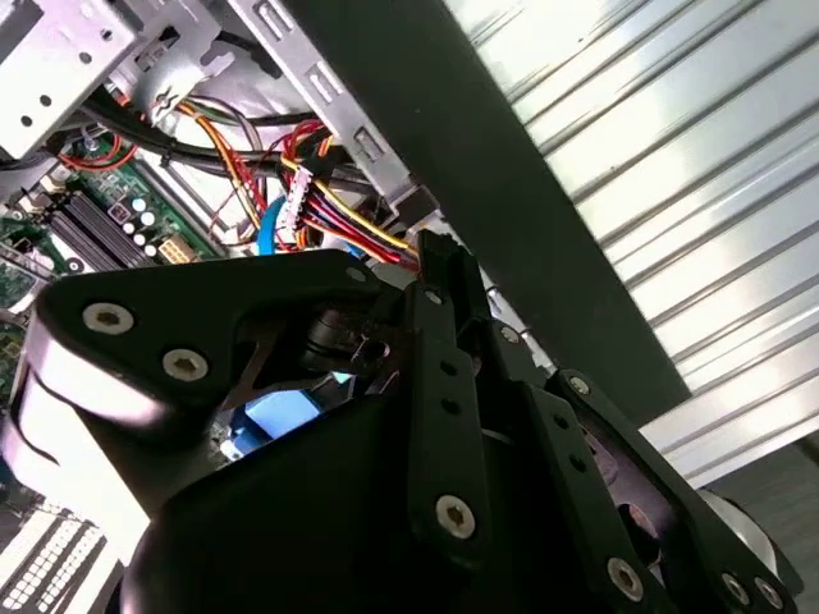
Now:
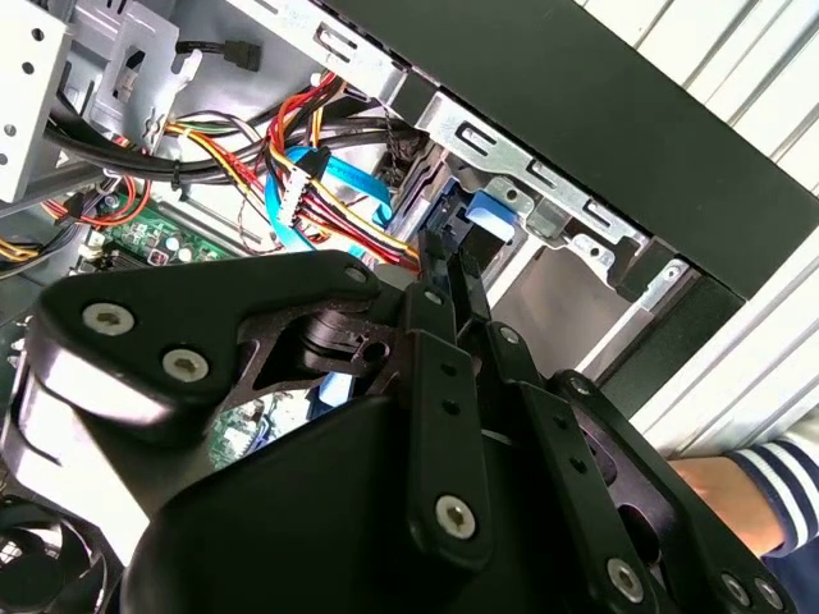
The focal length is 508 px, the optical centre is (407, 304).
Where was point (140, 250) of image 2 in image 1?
[103, 197]
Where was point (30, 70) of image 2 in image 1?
[86, 60]
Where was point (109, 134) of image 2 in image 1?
[116, 91]
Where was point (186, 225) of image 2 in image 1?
[158, 191]
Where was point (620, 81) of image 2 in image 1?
[575, 253]
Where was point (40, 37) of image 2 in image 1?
[107, 38]
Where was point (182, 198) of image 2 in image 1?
[162, 164]
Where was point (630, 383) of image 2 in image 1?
hidden
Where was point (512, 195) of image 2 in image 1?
hidden
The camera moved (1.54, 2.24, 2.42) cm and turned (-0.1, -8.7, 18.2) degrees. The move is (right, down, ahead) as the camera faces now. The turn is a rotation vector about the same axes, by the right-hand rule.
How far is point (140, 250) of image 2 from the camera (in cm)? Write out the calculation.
Same point in image 1: (103, 197)
Lens distortion: small
Without the rotation = (103, 197) rotated by (0.1, 8.7, -18.2) degrees = (182, 285)
Disparity in x = 182 - 140 = 42 px
Pixels from centre = 182 - 407 = -225 px
Depth = (focal length · move right - pixels from centre · move ahead) / disparity = (508 · 1.54 - (-225) · 2.42) / 42 = (782.32 - (-544.5)) / 42 = 1326.82 / 42 = 31.6 cm
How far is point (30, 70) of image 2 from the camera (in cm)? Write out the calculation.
Same point in image 1: (86, 60)
Lens distortion: small
Without the rotation = (86, 60) rotated by (0.1, 8.7, -18.2) degrees = (131, 171)
Disparity in x = 131 - 30 = 101 px
Pixels from centre = 131 - 407 = -276 px
Depth = (focal length · move right - pixels from centre · move ahead) / disparity = (508 · 1.54 - (-276) · 2.42) / 101 = (782.32 - (-667.92)) / 101 = 1450.24 / 101 = 14.4 cm
